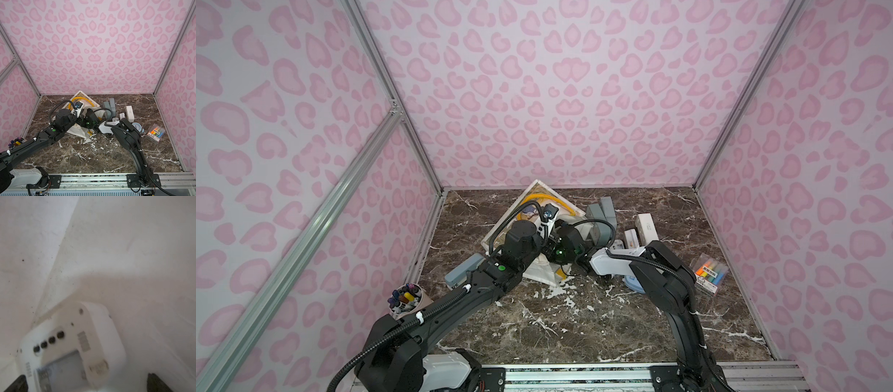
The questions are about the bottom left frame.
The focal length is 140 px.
Find the distance between point 173,373 and the camera. A rough figure will do.
=> 3 inches
what is distance of point 127,262 to the camera
A rough figure will do.
=> 4 inches
please estimate depth for point 193,250
A rough figure will do.
=> 4 inches
For the log: distance between point 168,379 and point 193,250? A rough figure will do.
=> 3 inches
